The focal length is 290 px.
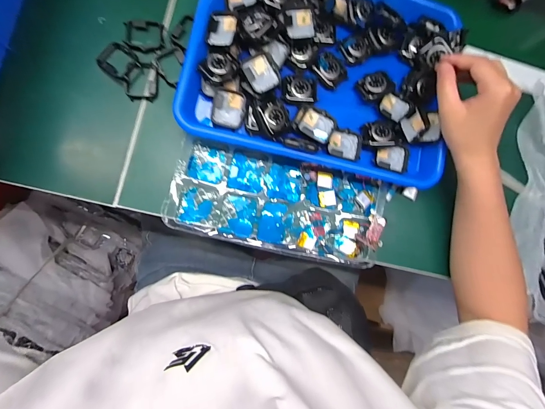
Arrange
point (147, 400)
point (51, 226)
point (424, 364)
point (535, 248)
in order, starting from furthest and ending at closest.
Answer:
1. point (51, 226)
2. point (535, 248)
3. point (424, 364)
4. point (147, 400)

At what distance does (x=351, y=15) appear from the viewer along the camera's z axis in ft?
1.18

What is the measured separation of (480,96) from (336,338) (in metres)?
0.31

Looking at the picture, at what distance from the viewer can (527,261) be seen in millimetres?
393

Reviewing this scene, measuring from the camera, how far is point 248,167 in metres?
0.36

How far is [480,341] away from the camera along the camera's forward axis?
1.012 ft

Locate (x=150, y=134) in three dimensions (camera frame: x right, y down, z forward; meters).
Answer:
(-0.152, -0.087, 0.358)

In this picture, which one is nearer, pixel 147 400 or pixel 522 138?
pixel 147 400

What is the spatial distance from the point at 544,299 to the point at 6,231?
1.03 metres

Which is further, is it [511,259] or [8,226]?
[8,226]

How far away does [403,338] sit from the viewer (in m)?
0.74

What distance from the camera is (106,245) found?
808mm

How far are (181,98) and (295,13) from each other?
0.17 metres

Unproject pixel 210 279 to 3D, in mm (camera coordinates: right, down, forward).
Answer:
(-102, 125, 477)

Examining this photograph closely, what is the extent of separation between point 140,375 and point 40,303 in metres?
0.58

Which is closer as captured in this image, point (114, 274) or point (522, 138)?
point (522, 138)

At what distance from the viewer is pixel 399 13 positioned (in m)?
0.38

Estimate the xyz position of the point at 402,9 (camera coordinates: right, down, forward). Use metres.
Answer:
(0.171, -0.257, 0.379)

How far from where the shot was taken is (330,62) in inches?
14.03

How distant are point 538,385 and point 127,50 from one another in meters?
0.57

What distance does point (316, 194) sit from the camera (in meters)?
0.36

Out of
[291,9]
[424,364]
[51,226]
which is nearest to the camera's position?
[424,364]

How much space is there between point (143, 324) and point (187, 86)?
258 mm
